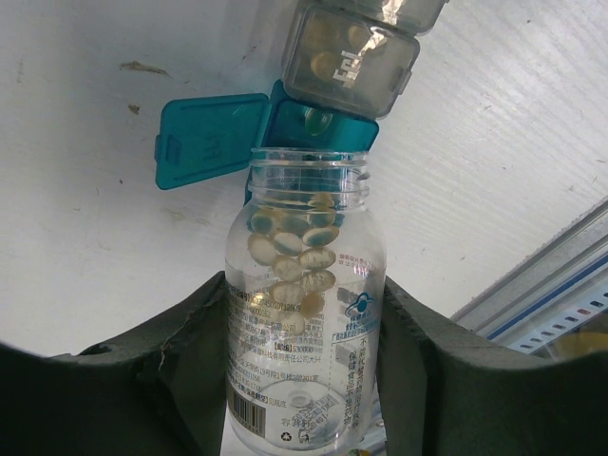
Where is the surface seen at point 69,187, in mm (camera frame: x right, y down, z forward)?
(-101, -19, 158)

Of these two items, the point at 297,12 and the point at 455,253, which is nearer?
the point at 297,12

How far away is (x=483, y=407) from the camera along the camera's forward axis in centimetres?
5.5

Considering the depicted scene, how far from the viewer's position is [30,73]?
12.6 cm

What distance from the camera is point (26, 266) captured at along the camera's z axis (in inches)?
7.34

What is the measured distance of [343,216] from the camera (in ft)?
0.348

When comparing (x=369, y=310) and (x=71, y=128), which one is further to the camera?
(x=71, y=128)

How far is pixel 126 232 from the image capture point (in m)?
0.179

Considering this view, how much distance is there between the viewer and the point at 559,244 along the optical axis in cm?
22.9

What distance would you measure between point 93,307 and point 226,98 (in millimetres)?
168

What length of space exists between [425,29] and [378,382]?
4.47 inches

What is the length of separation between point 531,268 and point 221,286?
214 millimetres

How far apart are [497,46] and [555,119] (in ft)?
0.165

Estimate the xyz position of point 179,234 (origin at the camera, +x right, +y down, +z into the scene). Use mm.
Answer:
(-62, 1, 184)

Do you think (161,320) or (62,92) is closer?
(161,320)

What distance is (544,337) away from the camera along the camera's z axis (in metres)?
0.314

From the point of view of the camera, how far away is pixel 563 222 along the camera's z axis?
21.2cm

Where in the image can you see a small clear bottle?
(302, 313)
